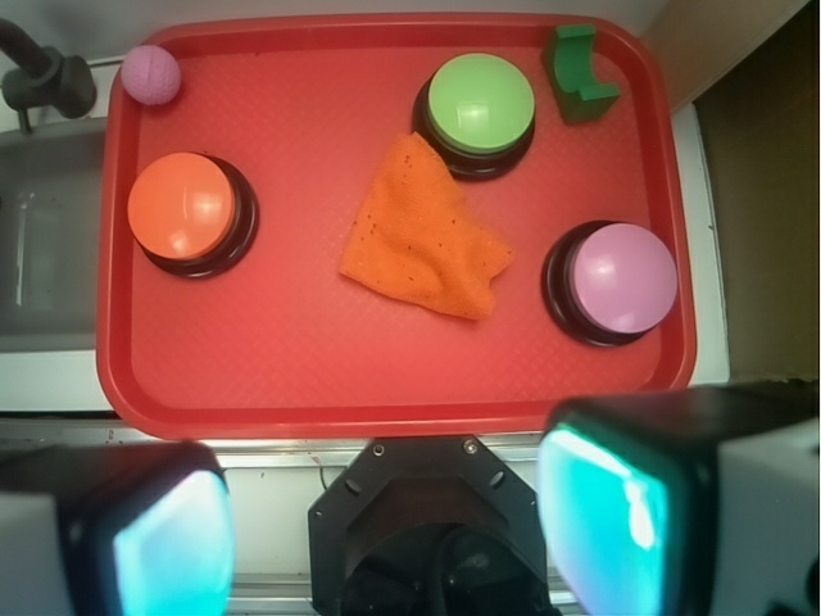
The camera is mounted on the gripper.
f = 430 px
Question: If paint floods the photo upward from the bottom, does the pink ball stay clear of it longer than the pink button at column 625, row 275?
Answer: yes

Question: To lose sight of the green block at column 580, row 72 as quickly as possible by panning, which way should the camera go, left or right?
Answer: left

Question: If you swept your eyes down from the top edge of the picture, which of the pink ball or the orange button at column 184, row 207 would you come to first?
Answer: the pink ball

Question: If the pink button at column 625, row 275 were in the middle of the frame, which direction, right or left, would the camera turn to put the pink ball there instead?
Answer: left

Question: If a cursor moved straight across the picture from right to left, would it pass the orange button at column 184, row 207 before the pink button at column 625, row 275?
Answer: no

